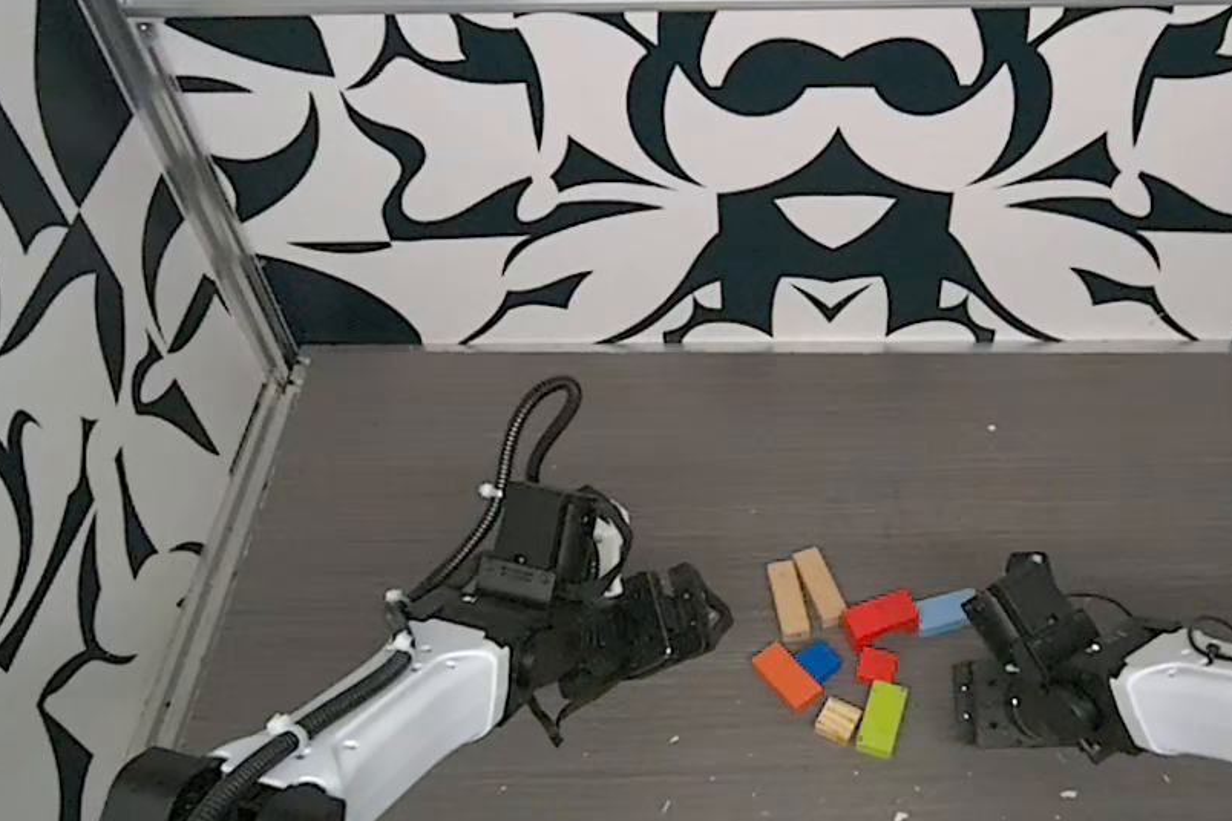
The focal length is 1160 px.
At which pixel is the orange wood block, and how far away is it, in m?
(773, 662), 0.995 m
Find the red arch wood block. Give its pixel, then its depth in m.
(884, 616), 0.999 m
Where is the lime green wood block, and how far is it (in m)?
(884, 708), 0.956 m
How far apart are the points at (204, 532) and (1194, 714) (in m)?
0.951
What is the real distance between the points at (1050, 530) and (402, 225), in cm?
70.2
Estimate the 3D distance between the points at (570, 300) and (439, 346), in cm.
16.1
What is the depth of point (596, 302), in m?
1.244
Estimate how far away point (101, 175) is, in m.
0.977
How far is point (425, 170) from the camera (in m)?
1.116
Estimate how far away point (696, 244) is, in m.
1.181
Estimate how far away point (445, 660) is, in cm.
60.9
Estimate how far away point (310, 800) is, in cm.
46.5
